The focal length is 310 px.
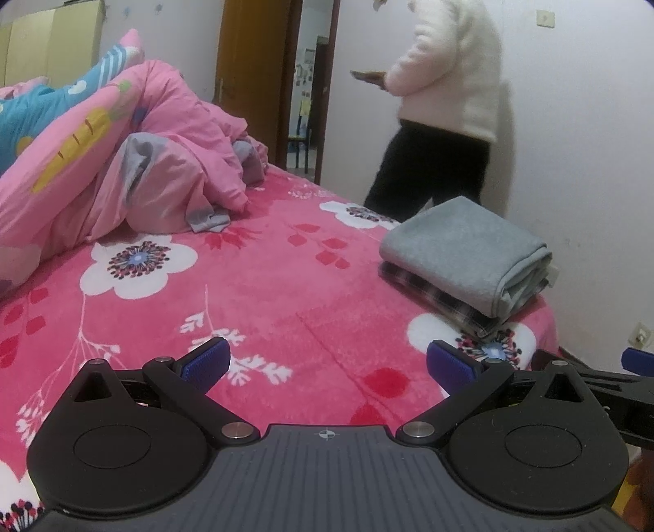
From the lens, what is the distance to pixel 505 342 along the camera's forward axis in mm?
401

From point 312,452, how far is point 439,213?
52.5cm

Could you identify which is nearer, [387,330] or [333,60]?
[387,330]

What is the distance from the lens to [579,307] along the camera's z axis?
93.7 centimetres

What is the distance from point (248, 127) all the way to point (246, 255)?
221.3 cm

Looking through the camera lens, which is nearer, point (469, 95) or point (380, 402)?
point (380, 402)

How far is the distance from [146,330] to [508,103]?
146.5 cm

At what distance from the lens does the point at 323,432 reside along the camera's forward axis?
0.06m

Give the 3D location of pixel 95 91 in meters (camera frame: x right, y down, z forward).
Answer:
(-0.582, -0.441, 0.493)

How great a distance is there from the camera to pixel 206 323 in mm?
387

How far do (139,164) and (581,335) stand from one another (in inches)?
62.86

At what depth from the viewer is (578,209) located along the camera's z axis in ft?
2.90

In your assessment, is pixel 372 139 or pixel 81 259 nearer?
pixel 81 259

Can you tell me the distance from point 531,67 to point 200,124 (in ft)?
4.26

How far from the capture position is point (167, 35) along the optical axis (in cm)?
166.3

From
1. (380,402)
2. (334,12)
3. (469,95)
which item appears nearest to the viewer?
(380,402)

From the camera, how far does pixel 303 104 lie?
3253 mm

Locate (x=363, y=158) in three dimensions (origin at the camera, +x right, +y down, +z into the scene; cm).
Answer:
(22.8, -69.7, 186.4)

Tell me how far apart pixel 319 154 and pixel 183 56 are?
1444 mm

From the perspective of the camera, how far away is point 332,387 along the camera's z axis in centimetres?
31.6

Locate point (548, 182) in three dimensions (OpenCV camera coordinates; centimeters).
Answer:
(90.3, -34.9, 97.0)

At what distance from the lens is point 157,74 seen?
24.86 inches

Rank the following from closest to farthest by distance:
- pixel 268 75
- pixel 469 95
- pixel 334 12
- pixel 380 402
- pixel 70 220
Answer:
pixel 380 402 < pixel 70 220 < pixel 469 95 < pixel 334 12 < pixel 268 75
